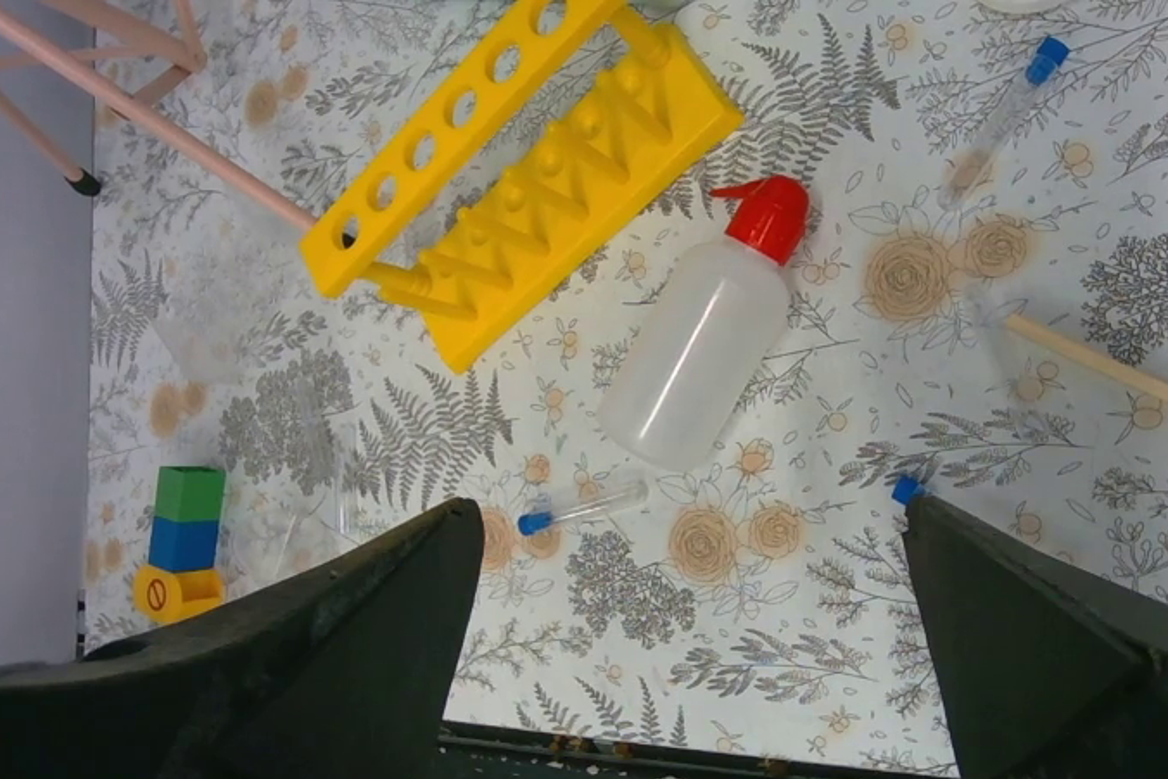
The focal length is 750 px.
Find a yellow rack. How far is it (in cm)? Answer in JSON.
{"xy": [655, 113], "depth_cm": 41.0}
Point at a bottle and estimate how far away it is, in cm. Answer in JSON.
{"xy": [712, 329], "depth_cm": 35.5}
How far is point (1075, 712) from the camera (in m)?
0.082
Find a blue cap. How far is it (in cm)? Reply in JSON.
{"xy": [1053, 50], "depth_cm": 32.6}
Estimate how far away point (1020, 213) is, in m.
0.338
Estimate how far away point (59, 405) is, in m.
0.708
